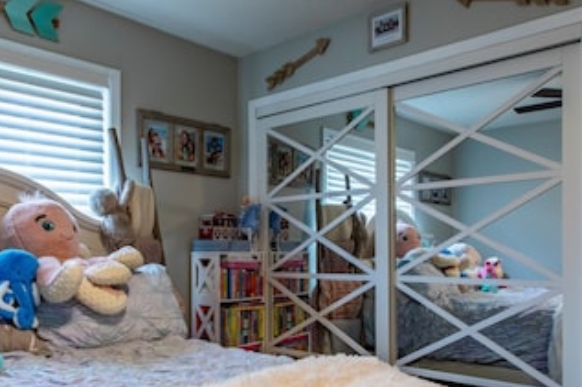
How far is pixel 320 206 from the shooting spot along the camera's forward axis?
125 inches

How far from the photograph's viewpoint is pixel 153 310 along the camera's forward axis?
87.4 inches

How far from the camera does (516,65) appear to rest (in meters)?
2.57

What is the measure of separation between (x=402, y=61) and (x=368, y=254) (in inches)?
39.4

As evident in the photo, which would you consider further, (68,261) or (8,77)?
(8,77)

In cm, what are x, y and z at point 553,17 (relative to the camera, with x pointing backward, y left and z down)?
(-245, -108, -72)

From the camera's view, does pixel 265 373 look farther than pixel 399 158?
No

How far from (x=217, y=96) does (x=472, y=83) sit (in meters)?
1.61

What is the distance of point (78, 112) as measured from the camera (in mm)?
2913

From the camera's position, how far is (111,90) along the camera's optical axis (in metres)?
3.04

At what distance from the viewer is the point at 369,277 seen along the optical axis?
2909 millimetres

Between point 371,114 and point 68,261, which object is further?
point 371,114

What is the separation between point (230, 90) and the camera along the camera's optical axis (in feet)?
12.1

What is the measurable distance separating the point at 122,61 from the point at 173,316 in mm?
1574

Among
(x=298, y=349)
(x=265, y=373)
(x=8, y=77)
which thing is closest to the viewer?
(x=265, y=373)

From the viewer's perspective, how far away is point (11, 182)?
8.20 feet

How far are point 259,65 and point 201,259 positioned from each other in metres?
1.37

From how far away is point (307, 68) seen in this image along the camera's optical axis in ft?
10.9

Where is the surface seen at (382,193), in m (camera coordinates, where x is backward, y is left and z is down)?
(-2.91, -0.47, 0.01)

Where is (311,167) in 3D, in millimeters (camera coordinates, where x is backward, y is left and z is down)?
(-3266, -109, -138)

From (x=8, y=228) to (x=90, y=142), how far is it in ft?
2.63

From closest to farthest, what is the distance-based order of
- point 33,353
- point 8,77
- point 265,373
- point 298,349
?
point 265,373, point 33,353, point 8,77, point 298,349

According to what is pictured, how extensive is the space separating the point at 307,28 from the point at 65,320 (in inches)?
84.2
